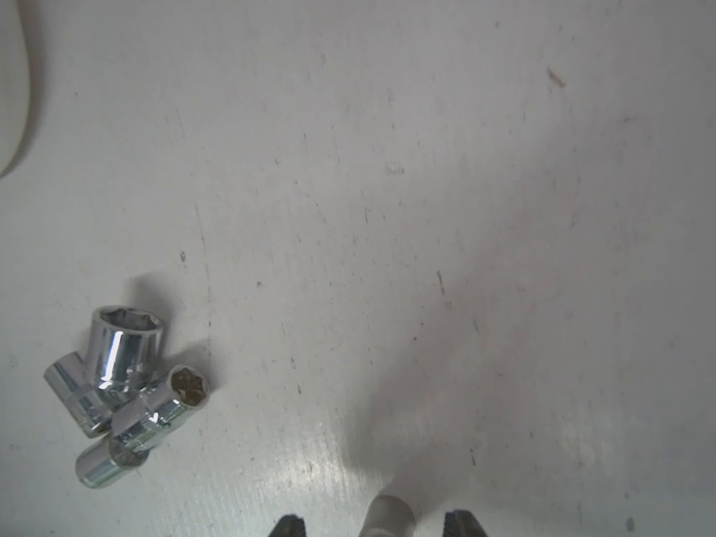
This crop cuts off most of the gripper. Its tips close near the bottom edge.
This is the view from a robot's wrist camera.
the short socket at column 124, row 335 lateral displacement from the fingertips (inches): 3 to the left
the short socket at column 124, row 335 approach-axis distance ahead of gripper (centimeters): 3
